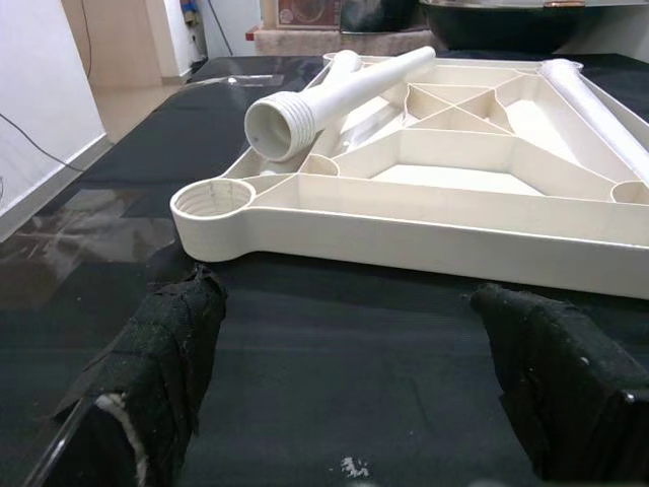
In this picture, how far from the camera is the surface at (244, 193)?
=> 253 mm.
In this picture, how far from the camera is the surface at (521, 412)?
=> 82 mm.
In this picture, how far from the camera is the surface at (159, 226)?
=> 267 mm.
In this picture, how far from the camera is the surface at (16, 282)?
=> 232 mm.
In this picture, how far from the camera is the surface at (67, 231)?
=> 271 mm.
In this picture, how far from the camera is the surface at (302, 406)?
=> 168 mm.
